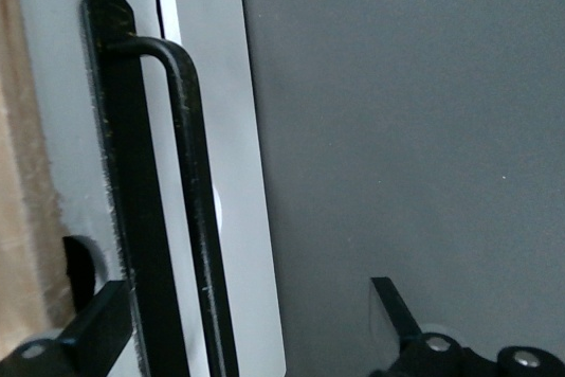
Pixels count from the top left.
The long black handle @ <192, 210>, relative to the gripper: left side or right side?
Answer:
left
